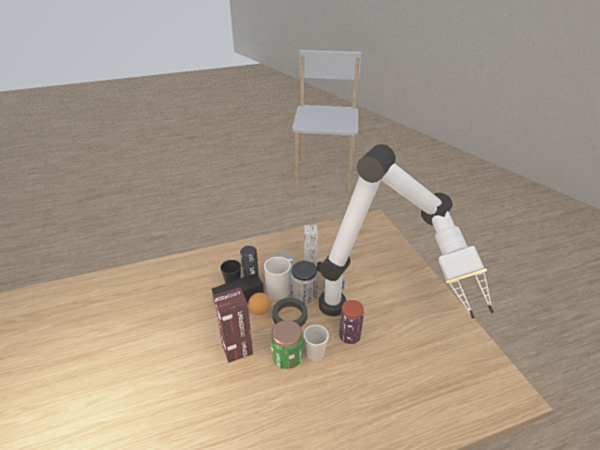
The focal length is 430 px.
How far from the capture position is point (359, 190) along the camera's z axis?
1022 mm

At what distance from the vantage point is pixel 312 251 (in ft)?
4.48

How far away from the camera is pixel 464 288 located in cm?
234.5

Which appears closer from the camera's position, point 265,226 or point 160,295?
point 160,295

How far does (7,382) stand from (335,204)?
7.101ft

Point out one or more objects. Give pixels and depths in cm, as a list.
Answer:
- jar (351,322): 117.3 cm
- cup (231,268): 141.0 cm

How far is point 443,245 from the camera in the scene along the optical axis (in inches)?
43.80

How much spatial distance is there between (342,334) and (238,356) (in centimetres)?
29.7

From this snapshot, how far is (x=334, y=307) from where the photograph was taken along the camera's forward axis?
1.30 m

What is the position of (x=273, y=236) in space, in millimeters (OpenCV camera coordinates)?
(-101, 44, 1623)

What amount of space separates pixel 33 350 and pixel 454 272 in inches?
46.29

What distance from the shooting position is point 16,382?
1139mm

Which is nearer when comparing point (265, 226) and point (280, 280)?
point (280, 280)

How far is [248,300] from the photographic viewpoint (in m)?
1.35

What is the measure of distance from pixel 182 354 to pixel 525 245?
2236 mm

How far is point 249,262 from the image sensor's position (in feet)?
4.45

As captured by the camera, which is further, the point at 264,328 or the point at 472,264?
the point at 264,328

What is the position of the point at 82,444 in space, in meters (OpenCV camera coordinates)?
(-0.510, 0.517, 1.012)
